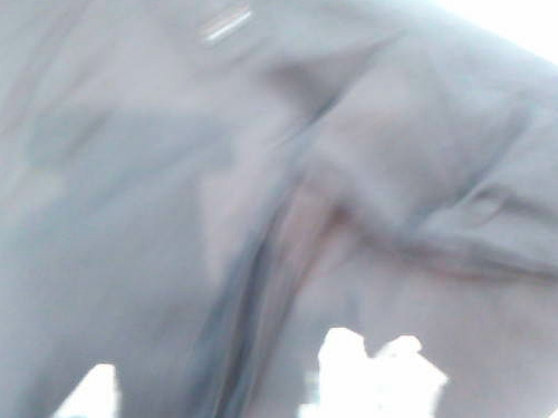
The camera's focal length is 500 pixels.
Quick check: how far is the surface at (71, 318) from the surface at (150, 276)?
roughly 0.035m
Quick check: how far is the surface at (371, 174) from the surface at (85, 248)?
roughly 0.148m
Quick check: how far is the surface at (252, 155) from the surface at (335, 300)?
roughly 0.083m
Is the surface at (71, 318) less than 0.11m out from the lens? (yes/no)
no
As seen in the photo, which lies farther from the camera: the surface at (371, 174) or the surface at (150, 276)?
It would be the surface at (371, 174).
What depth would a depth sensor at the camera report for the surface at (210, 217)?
It's about 0.238m away.
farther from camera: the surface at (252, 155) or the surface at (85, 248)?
The surface at (252, 155) sits farther back.
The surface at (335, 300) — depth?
Around 0.253m.
